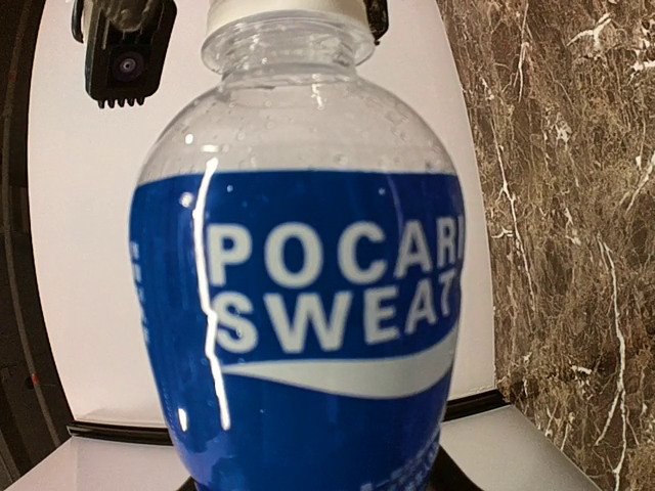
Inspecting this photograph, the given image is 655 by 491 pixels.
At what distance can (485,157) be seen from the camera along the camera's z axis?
1.657 ft

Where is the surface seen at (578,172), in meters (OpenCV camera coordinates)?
(0.267, -0.076, 0.288)

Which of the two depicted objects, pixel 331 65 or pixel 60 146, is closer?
pixel 331 65

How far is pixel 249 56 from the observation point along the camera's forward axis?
6.4 centimetres

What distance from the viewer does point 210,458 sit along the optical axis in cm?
5.4

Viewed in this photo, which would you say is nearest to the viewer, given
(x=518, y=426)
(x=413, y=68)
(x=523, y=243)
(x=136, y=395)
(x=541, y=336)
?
(x=541, y=336)

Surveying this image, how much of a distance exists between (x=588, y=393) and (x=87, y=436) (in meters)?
0.93

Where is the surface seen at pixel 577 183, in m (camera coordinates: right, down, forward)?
(0.270, -0.066, 0.294)

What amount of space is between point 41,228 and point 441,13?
3.067ft

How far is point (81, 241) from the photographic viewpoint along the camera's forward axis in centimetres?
60.7

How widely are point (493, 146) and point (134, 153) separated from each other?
63.1cm

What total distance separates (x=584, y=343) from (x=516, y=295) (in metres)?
0.17

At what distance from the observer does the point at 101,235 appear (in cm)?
60.4

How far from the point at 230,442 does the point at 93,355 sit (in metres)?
0.76

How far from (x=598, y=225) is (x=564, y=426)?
25.9cm

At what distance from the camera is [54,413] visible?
1.73 metres

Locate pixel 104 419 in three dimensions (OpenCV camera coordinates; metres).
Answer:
(-0.486, 0.393, 0.625)

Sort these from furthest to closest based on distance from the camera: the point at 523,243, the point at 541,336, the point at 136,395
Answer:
the point at 136,395 → the point at 523,243 → the point at 541,336

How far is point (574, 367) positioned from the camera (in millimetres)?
319

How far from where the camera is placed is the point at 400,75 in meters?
0.57

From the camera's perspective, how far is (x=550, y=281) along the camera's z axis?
37.0 cm

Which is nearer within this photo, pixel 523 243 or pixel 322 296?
pixel 322 296

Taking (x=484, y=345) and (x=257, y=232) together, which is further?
(x=484, y=345)
